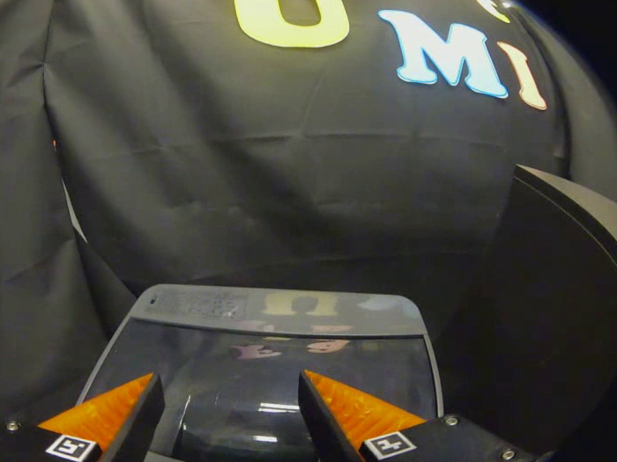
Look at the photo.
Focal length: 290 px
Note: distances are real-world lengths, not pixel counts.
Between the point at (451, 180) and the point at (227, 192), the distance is 611 millimeters.
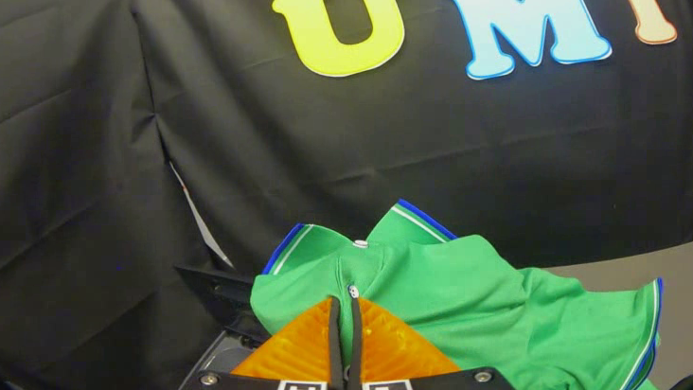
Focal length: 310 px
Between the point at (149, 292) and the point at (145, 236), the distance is 202 millimeters.
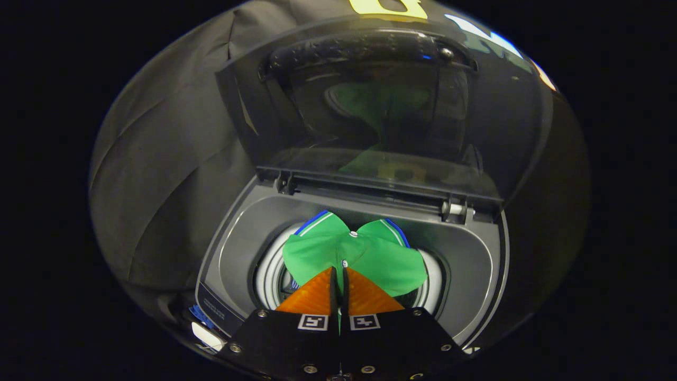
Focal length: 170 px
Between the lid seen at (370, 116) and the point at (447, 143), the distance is 83 millimeters.
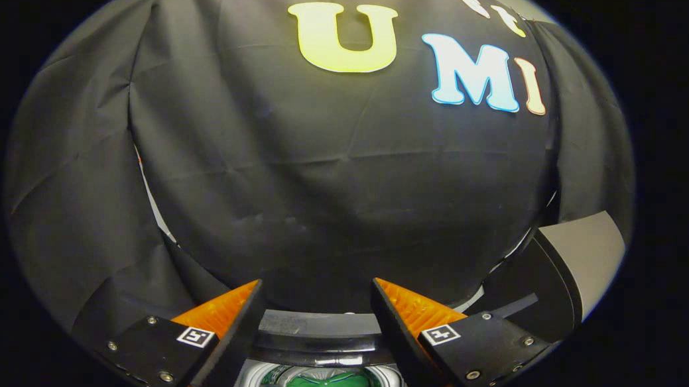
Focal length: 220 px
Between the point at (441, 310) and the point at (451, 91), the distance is 693 millimeters.
